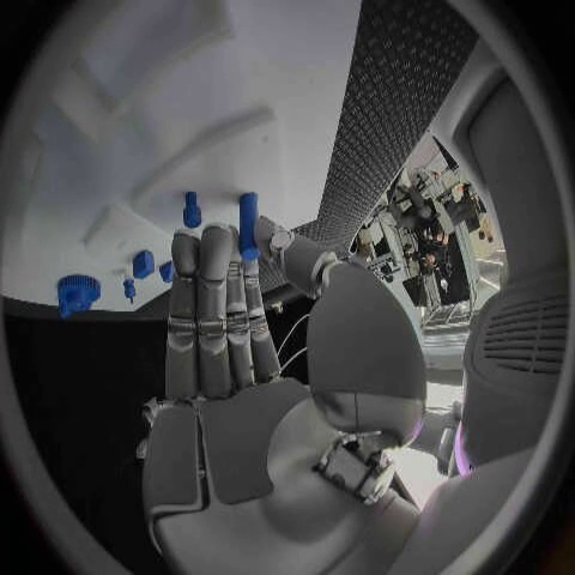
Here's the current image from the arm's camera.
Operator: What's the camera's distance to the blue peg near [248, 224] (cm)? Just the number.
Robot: 11.7
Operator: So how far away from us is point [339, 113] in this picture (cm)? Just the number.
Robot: 8.8
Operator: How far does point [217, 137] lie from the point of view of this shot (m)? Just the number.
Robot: 0.077
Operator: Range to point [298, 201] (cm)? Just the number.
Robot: 18.1
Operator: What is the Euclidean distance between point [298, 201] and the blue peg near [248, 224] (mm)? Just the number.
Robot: 89
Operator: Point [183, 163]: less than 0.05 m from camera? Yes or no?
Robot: No
